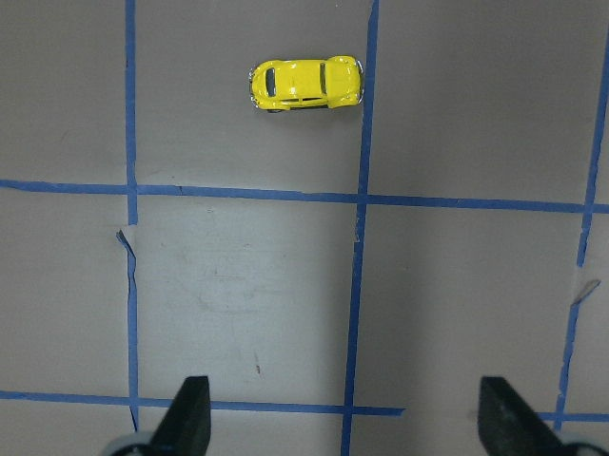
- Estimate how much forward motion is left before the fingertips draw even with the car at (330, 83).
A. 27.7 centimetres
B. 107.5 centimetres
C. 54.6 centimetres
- A. 27.7 centimetres
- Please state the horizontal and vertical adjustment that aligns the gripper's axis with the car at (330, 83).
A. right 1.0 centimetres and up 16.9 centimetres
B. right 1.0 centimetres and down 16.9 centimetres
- A. right 1.0 centimetres and up 16.9 centimetres
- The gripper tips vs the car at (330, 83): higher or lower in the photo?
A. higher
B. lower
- B. lower
